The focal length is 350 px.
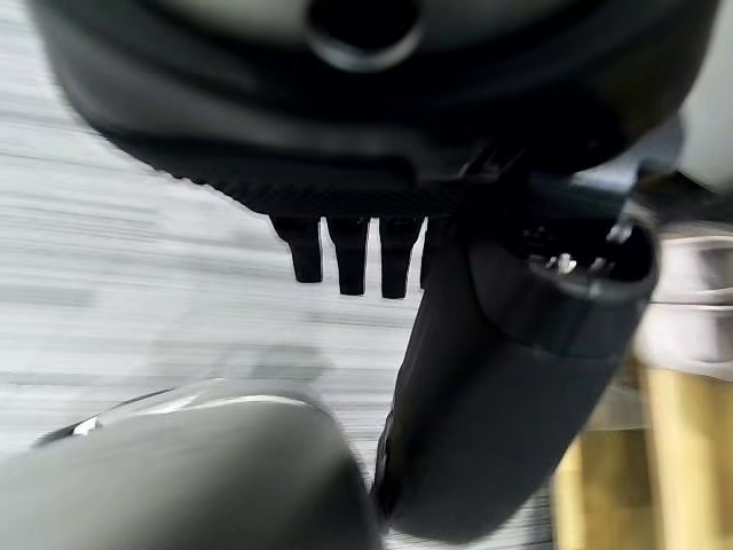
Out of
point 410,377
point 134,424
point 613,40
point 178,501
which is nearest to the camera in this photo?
point 613,40

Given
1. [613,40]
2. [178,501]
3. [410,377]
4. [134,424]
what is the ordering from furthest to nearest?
[134,424] → [178,501] → [410,377] → [613,40]

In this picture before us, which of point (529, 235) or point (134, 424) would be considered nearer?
point (529, 235)

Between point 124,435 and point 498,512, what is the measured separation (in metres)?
0.139

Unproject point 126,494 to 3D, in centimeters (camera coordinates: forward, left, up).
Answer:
(9.9, 7.4, -5.9)

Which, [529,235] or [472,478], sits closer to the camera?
[529,235]

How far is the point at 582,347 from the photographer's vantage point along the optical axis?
48 mm

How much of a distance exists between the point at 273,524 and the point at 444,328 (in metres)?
0.087

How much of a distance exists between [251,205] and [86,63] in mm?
36

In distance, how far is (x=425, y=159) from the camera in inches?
1.96

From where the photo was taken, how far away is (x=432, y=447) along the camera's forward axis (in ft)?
0.221

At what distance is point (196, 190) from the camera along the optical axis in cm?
51.7

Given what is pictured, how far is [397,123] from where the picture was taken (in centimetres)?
4.6

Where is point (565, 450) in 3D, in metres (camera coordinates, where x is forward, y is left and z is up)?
(0.063, -0.033, -0.029)

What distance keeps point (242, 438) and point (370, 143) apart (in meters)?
0.128

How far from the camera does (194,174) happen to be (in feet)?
0.187

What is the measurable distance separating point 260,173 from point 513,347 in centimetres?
4.7

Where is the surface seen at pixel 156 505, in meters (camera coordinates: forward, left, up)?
(0.098, 0.064, -0.061)

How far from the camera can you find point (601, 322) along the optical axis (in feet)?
0.153

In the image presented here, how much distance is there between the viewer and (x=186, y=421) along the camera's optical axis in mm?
149

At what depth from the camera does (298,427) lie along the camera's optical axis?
6.03 inches

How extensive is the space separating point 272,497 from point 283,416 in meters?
0.061
